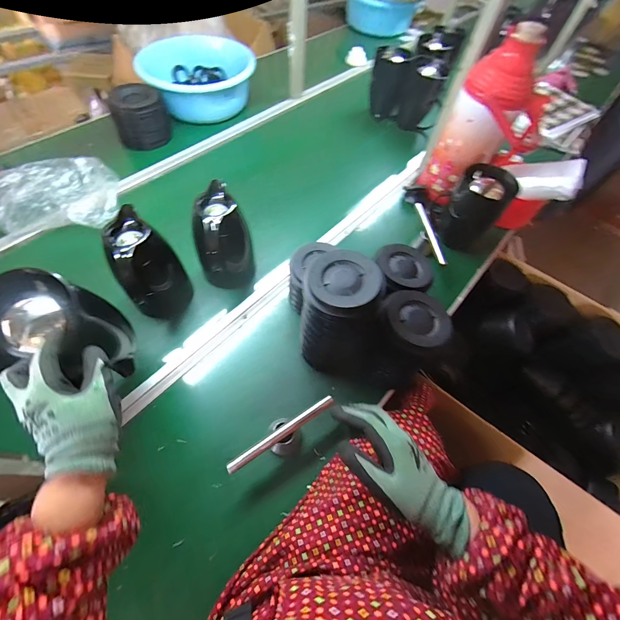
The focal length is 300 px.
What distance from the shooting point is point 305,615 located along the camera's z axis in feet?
0.76

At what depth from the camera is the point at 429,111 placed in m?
1.05

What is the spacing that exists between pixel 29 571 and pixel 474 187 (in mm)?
950

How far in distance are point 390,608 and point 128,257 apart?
0.55m

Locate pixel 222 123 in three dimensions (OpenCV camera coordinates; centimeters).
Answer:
(-31.5, -67.3, 108.8)

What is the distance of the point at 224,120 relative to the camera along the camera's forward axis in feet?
3.54

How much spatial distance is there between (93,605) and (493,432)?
2.203 ft

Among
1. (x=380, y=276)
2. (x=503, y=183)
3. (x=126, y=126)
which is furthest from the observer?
(x=126, y=126)

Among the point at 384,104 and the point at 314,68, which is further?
the point at 314,68

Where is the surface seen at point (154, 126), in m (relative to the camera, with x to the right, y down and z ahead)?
(-0.491, -0.581, 0.952)

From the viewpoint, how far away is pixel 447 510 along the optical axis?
12.22 inches

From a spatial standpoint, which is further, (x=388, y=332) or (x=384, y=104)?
(x=384, y=104)

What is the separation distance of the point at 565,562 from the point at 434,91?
1.22 metres

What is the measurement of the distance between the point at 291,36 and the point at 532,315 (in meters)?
1.18

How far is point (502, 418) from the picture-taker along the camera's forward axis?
0.84 m

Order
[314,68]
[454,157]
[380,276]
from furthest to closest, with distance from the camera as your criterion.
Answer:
[314,68], [454,157], [380,276]

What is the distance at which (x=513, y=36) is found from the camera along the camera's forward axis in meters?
0.62

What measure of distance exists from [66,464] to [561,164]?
1240 millimetres

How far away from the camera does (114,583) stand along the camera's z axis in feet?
1.44

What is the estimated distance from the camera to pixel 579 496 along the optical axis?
1.920 feet

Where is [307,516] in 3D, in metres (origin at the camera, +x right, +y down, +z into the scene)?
(-0.003, 0.294, 0.428)

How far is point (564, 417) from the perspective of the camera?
0.78m

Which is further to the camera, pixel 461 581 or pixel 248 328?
pixel 248 328
